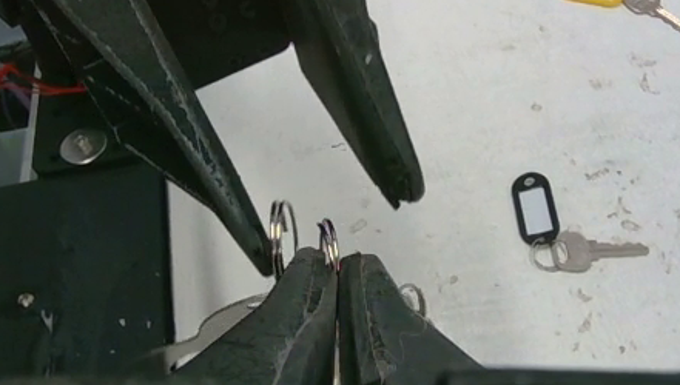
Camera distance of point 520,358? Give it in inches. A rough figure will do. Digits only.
13
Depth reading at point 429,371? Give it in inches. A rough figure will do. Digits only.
3
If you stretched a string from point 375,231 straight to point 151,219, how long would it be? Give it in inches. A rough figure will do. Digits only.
5
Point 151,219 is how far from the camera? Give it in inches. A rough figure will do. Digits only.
16
